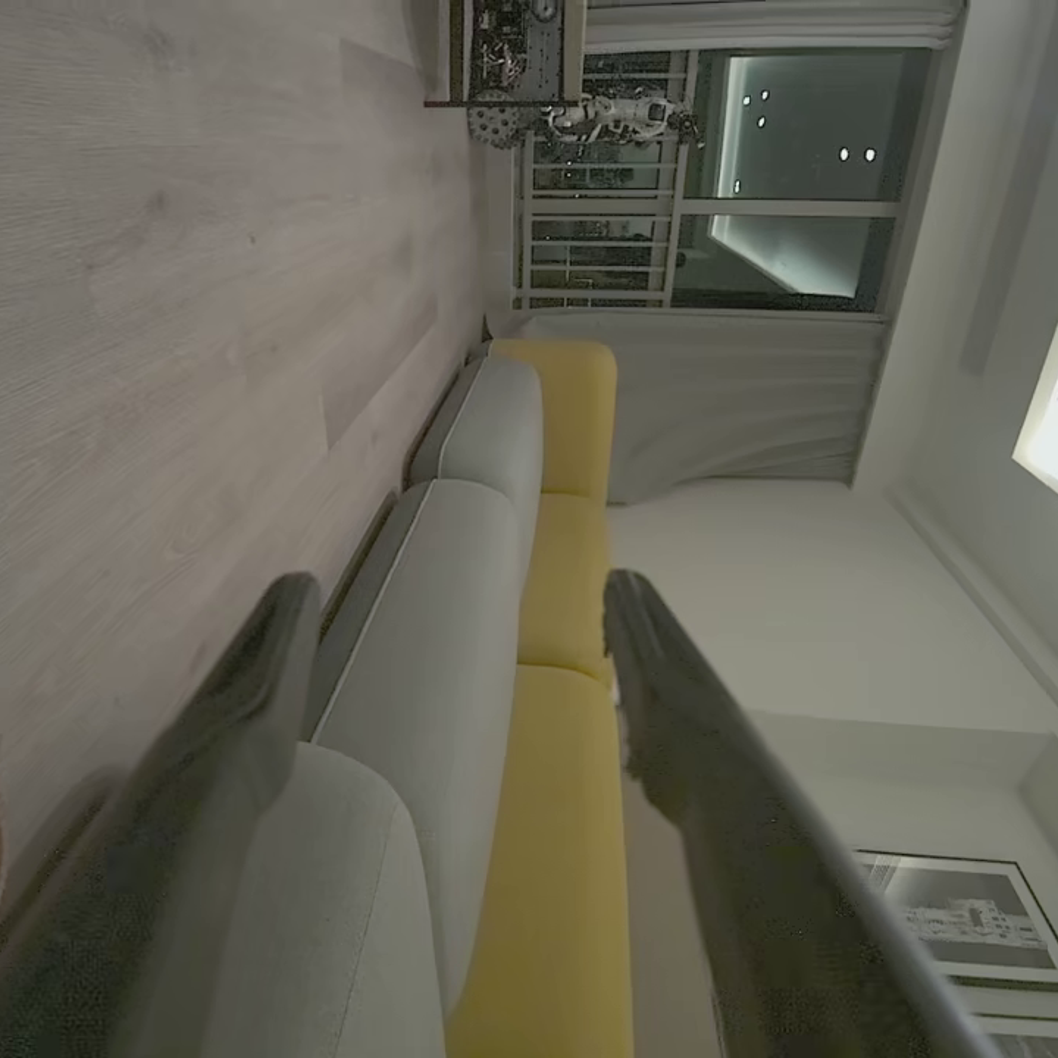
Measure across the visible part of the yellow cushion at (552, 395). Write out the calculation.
Real size ~ 64.3 cm
Endpoints: (550, 491), (554, 341)
Size in the image = sqrt((554 - 550)**2 + (491 - 341)**2) = 150 px
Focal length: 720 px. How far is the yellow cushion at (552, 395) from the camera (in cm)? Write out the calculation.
Distance = focal length * real size / size in the image = 720 * 64.3 / 150 = 308.6 cm
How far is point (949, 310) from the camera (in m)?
3.506
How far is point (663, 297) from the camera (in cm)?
383.7
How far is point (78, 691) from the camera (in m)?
0.715
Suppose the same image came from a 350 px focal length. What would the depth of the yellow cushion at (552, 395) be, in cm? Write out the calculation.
Distance = focal length * real size / size in the image = 350 * 64.3 / 150 = 150.0 cm
